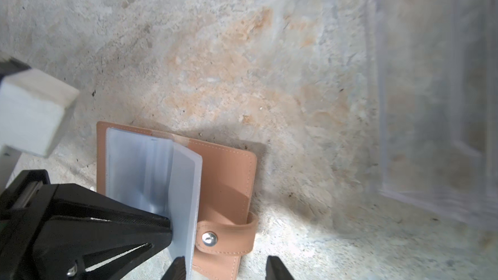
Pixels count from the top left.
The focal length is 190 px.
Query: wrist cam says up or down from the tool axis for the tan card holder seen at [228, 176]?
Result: Up
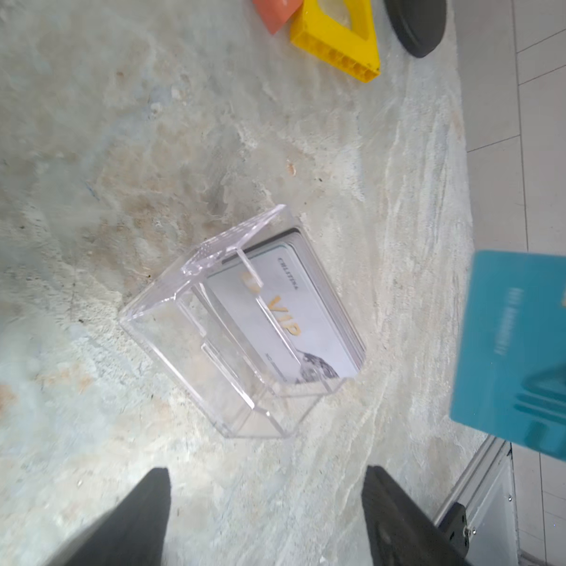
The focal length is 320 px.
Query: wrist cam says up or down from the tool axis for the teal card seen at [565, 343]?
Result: Up
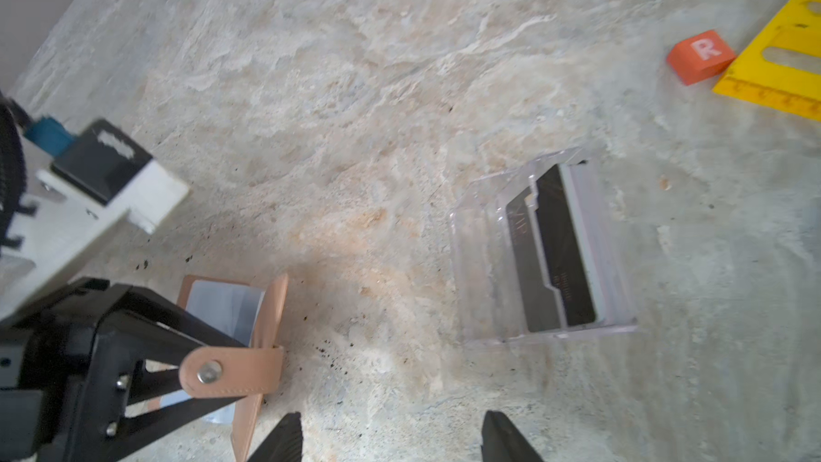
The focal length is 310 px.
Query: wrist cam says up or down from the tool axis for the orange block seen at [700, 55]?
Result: Up
